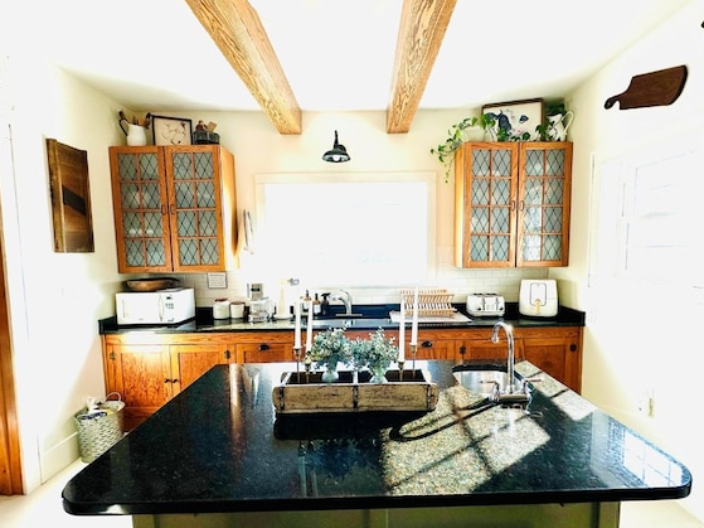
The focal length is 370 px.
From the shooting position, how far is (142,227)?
3.16 meters

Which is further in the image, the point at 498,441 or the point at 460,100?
the point at 460,100

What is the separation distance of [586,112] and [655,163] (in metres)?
0.76

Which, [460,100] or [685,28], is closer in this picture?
[685,28]

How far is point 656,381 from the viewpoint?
213 cm

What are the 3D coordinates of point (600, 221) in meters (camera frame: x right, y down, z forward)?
(1.83, -0.31, 2.66)

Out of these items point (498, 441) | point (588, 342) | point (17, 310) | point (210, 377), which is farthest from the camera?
point (588, 342)

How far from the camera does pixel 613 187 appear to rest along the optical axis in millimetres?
2578

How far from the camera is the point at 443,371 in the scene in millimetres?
1839

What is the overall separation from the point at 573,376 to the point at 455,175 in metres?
1.93

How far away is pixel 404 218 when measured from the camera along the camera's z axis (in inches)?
136

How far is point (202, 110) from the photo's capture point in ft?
11.0

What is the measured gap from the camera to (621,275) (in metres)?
2.58

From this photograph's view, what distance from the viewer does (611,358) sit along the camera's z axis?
8.23 ft

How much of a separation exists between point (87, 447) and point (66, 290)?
3.68ft

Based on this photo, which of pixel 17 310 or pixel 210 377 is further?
pixel 17 310

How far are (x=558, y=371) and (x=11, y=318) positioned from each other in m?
3.76

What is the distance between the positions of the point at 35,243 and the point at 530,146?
361cm

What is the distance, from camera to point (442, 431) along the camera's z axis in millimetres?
1219

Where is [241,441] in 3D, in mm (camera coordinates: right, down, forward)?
(-361, 585, 1214)

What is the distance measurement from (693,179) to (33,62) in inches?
156

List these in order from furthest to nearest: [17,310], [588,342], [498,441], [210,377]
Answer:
[588,342] > [17,310] > [210,377] > [498,441]

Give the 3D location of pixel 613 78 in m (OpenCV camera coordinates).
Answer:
(1.79, -1.26, 2.48)
